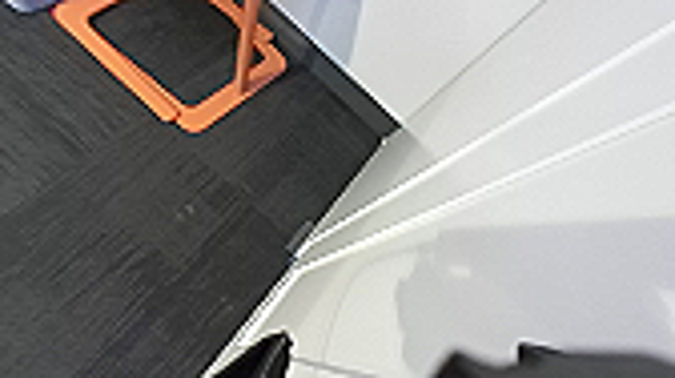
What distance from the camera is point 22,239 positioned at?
0.745 metres

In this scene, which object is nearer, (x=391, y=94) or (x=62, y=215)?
(x=62, y=215)

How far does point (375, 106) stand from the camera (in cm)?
115.8

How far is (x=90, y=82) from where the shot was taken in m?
0.899

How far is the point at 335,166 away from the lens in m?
1.119

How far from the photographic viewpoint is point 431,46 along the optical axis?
91.9cm

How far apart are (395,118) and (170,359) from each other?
35.27 inches

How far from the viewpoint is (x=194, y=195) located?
91.6 cm

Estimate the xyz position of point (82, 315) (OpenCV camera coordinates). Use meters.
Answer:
(-0.522, 0.244, 0.746)

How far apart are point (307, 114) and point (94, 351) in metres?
0.816

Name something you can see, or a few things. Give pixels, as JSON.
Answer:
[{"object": "white door panel", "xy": [524, 150]}]

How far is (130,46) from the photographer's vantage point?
3.176 ft

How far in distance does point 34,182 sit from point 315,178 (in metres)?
0.670

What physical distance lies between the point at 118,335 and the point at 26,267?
0.759 ft

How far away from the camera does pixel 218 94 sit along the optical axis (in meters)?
1.026

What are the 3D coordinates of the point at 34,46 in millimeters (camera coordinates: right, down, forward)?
(-729, -373, 873)
